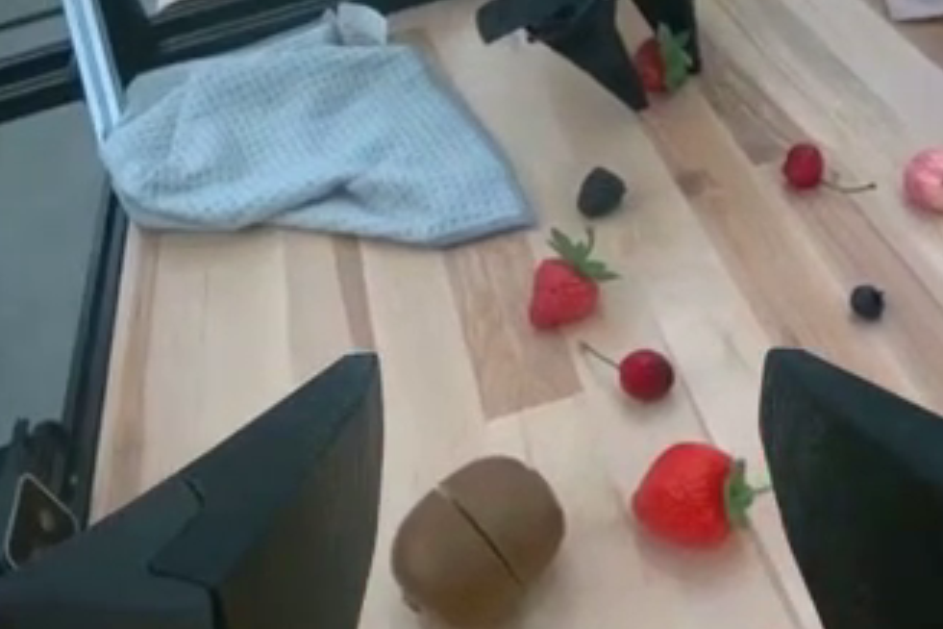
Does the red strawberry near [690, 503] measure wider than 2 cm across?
Yes.

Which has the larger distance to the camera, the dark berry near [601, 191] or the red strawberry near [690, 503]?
dark berry

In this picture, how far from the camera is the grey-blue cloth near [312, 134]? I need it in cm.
60.8

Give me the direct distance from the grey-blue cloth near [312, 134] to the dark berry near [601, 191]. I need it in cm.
20.9

